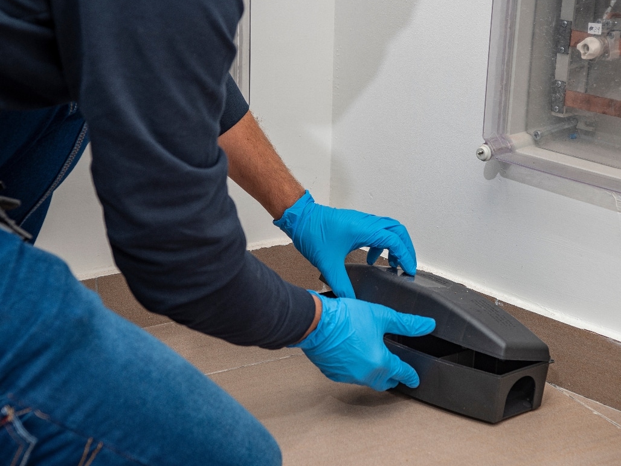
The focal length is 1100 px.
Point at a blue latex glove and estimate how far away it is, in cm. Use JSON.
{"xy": [344, 239], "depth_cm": 128.1}
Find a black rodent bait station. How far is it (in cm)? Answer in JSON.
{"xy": [459, 344], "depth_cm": 125.7}
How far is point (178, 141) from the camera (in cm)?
90.2
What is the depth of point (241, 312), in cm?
99.3
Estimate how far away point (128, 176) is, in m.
0.897
